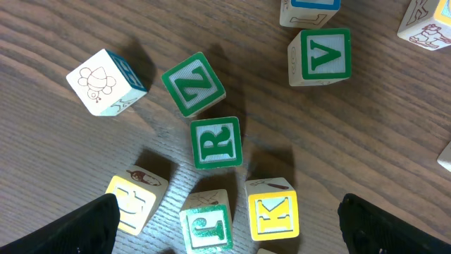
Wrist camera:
1. State whether the gripper appears to the left or right of the small cube at [270, 192] in the photo.
A. right
B. left
B
2. in the photo, does the green block at [215, 132] have to go down or up to get to the small cube at [270, 192]?
A. down
B. up
A
3. Can you tell me whether moving the gripper 1 inch forward would leave its fingertips short of the small cube at [270, 192]?
A. Yes
B. No
A
